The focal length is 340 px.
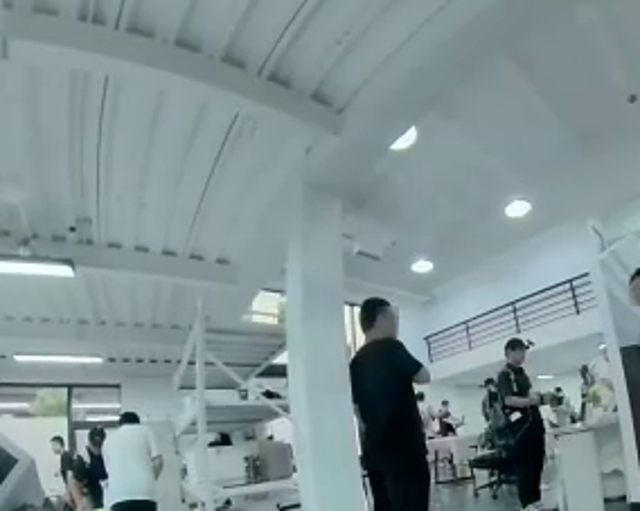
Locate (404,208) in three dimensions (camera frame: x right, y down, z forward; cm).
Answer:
(153.5, -93.8, 663.0)

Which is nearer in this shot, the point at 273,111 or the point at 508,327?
the point at 273,111

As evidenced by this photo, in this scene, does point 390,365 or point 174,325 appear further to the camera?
point 174,325

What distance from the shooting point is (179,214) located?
111.51 inches

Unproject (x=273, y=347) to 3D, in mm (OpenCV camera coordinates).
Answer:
(-324, 589, 2337)

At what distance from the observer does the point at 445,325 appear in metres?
7.81

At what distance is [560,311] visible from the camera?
546.2 cm

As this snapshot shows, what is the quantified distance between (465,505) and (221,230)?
3520mm

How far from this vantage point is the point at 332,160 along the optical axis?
1965mm

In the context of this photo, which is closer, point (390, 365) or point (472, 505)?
point (390, 365)

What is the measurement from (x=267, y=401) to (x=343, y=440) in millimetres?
456

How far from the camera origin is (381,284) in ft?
24.69

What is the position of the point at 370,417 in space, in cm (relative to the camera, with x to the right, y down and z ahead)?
(21.1, 79.9, 159.5)

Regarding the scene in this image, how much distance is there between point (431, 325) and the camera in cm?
818.1

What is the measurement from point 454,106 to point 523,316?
4.27m

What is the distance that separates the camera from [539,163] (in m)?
5.26

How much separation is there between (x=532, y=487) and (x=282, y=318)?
2407mm

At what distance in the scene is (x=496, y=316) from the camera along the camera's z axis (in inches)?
260.84

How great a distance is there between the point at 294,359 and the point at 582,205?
22.472ft

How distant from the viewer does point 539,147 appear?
5004 millimetres

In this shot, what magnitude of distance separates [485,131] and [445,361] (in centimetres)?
503.5

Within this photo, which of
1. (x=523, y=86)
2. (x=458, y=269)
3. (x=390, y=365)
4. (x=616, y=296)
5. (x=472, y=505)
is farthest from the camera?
(x=458, y=269)

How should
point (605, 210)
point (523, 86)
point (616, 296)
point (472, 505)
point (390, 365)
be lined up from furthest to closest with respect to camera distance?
point (605, 210)
point (523, 86)
point (472, 505)
point (616, 296)
point (390, 365)
